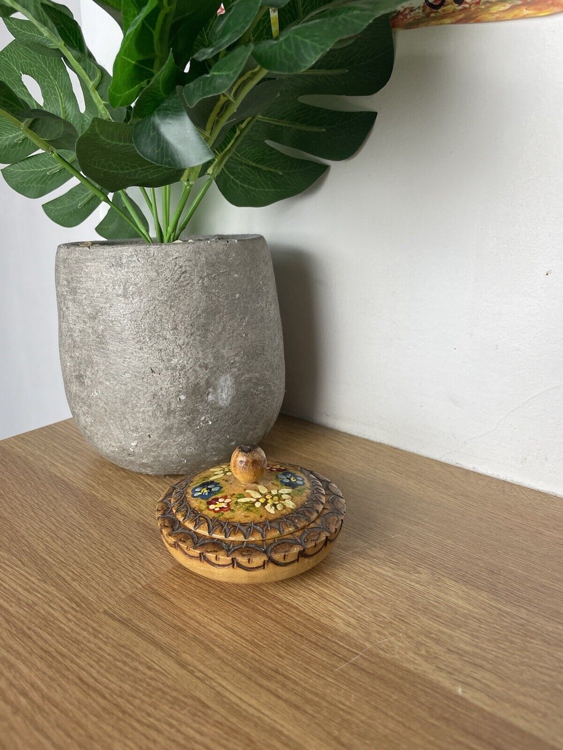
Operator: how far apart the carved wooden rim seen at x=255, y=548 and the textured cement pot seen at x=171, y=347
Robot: 0.172 meters.
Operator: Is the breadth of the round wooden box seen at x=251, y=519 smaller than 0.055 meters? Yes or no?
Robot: No.
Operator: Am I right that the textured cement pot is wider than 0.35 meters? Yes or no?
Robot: No.
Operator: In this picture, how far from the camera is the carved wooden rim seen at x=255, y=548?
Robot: 0.533 meters.
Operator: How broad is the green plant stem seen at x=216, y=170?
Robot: 0.007 meters.
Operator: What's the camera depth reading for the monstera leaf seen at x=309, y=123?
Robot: 0.705 meters.
